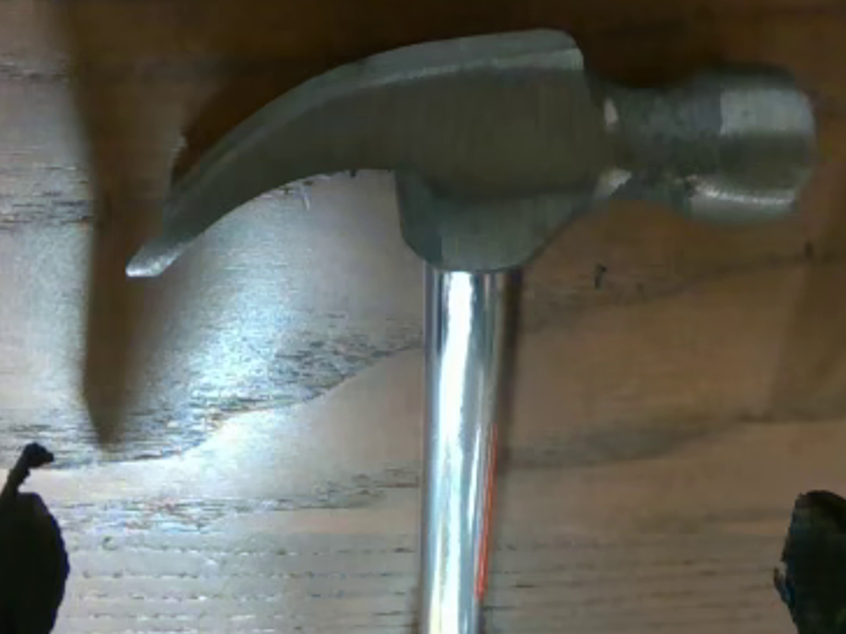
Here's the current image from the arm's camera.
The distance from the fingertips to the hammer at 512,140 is 5 centimetres.
